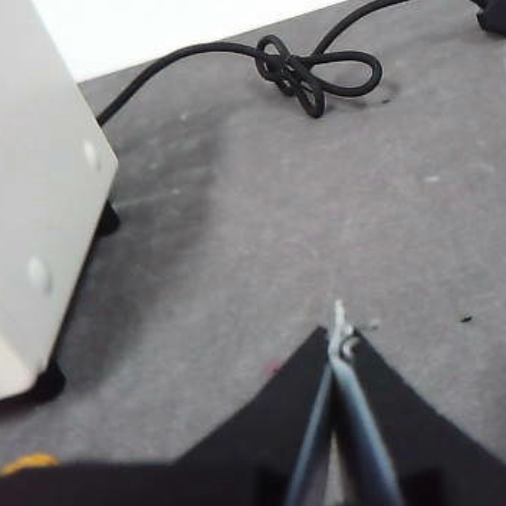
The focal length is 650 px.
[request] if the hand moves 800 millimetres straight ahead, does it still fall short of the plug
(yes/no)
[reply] no
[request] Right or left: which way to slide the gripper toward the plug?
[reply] right
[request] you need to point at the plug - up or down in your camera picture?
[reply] up
